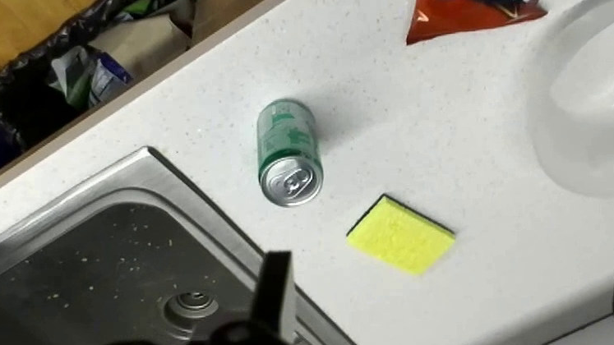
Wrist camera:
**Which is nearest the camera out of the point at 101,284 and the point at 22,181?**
the point at 22,181

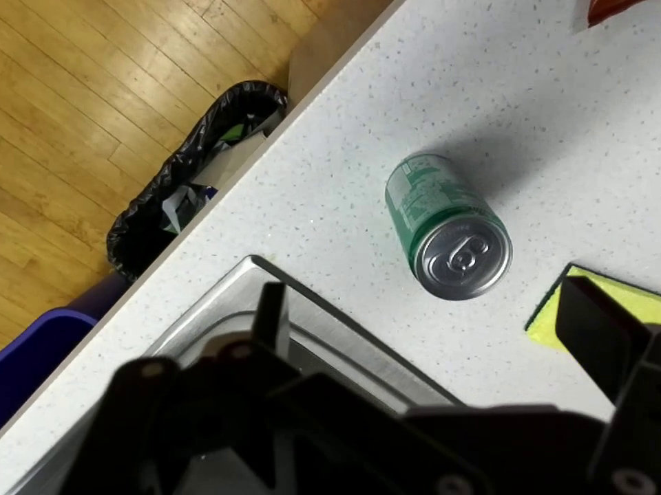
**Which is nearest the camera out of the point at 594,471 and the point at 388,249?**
the point at 594,471

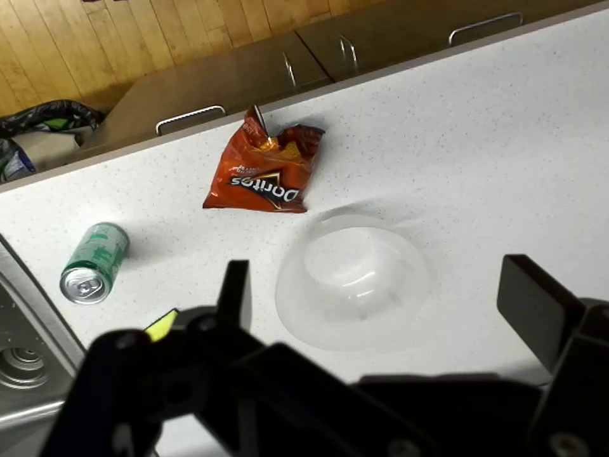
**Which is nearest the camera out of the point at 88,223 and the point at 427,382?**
the point at 427,382

